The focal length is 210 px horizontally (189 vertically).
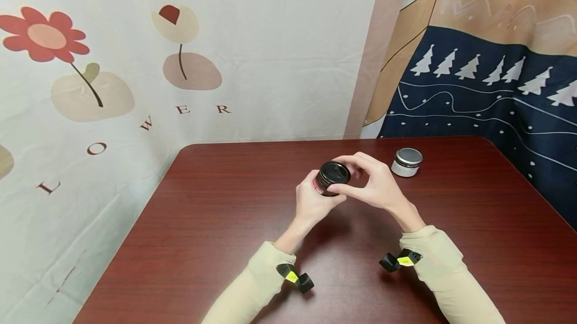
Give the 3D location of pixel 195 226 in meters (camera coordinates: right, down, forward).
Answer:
(-0.247, 0.176, 0.519)

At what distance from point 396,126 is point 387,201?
1.323 feet

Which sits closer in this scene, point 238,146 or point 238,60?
point 238,60

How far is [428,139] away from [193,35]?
2.344ft

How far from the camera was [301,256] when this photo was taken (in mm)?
456

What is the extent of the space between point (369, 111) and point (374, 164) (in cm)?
31.9

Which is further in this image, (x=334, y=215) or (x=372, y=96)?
(x=372, y=96)

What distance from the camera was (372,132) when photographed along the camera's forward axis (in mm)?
677

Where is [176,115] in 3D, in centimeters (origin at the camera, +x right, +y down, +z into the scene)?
(-36.0, -15.2, 63.6)

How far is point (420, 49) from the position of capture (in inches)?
19.08

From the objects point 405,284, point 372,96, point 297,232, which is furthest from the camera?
point 372,96

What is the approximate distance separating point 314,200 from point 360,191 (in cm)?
8.3

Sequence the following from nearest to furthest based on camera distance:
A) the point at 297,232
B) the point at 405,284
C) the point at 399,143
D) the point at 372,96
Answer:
the point at 297,232 < the point at 405,284 < the point at 372,96 < the point at 399,143

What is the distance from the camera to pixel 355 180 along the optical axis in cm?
39.7

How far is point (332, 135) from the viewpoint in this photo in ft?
2.291

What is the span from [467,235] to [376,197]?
0.968 feet

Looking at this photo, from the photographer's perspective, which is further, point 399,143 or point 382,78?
point 399,143

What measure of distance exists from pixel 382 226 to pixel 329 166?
22.6 cm

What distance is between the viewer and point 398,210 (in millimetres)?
346

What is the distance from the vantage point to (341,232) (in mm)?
480

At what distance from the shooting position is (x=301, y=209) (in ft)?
1.254

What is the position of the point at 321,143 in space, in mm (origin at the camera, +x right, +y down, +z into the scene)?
(86, -69, 740)

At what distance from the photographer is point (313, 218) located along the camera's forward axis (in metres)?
0.371
